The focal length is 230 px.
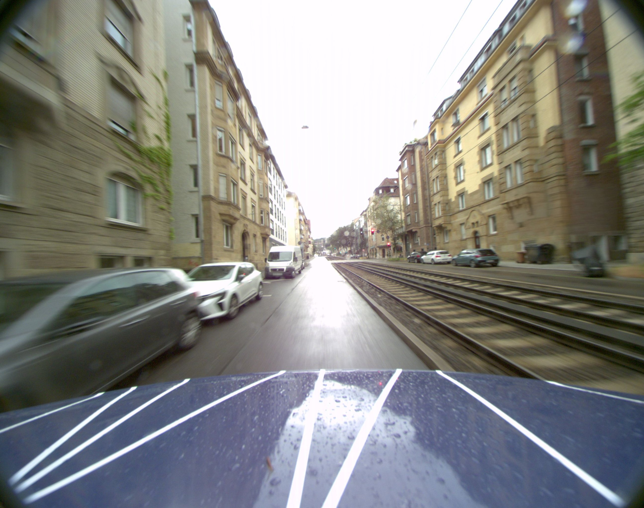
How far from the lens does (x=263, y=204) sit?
1033 inches

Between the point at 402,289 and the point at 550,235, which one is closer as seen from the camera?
the point at 402,289

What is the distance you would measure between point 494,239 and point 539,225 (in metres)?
4.47

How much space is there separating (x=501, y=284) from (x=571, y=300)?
3191 millimetres

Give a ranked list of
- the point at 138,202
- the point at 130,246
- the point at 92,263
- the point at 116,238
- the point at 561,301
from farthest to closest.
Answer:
the point at 138,202 > the point at 130,246 > the point at 116,238 > the point at 92,263 > the point at 561,301

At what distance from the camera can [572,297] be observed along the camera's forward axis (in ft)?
21.7

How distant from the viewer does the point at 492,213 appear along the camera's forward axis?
2133 cm

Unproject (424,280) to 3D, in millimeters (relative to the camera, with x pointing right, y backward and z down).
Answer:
(5307, -11820, 1249)

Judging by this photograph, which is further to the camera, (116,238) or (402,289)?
(402,289)

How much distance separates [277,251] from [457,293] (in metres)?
12.2

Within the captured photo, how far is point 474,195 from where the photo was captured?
23531mm

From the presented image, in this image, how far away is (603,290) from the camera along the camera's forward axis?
7.61 m

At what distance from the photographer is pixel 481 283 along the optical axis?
9.76m

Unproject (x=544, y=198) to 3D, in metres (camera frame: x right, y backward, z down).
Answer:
(15.82, -16.16, -4.18)

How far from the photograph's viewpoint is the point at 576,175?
15272 mm

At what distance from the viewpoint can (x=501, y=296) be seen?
7786mm

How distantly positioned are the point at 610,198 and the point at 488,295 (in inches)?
666

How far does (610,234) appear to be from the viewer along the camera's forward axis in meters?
15.1

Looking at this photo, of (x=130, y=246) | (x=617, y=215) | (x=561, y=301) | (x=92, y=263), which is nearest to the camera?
(x=561, y=301)

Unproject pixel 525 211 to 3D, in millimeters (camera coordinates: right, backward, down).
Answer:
(16107, -17989, -3573)

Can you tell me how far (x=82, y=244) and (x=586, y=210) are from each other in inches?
1034

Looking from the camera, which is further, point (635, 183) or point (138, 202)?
point (635, 183)

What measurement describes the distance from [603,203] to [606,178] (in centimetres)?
169
